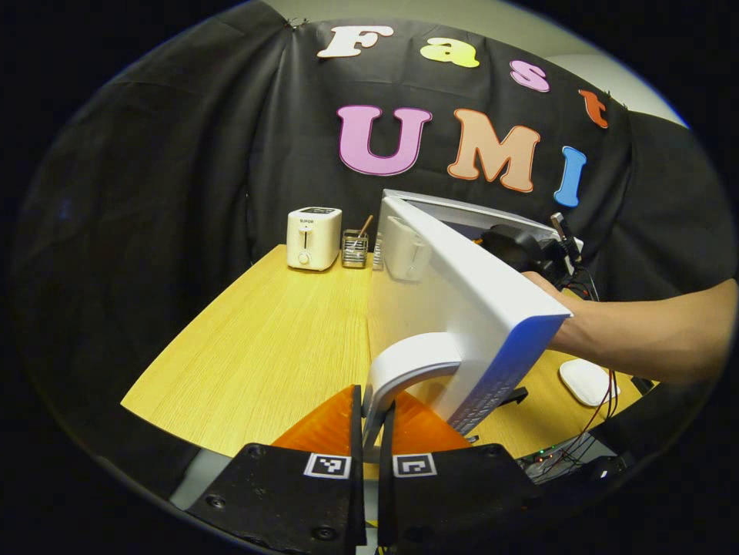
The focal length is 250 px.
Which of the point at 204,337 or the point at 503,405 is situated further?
the point at 204,337

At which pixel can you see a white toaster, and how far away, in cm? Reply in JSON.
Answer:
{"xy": [312, 237], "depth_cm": 57.7}

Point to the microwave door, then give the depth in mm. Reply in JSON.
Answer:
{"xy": [473, 308], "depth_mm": 95}

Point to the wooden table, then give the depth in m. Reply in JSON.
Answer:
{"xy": [265, 339], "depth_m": 0.344}

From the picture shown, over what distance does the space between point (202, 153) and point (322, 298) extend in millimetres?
591

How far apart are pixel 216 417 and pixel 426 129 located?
3.032ft

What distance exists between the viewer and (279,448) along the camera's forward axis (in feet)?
0.216

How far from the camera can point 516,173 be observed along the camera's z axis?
0.689 m

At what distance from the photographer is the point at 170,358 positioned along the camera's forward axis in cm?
24.8

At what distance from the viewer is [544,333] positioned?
75 mm

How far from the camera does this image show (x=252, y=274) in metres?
0.546

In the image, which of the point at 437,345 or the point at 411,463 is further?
the point at 437,345

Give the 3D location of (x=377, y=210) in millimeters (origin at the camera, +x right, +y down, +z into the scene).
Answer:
(26, -253, 795)

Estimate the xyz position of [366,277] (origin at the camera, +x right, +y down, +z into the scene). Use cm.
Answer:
(-0.9, -0.1, 62.5)

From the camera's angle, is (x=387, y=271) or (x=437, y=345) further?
(x=387, y=271)

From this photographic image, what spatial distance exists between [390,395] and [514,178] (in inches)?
35.67

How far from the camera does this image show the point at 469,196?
0.749 m

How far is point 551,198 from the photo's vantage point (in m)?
0.711

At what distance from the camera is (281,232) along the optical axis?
0.813 m

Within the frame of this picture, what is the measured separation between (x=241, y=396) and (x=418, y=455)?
0.255 m

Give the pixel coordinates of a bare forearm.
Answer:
(650, 339)

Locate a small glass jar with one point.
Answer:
(355, 248)
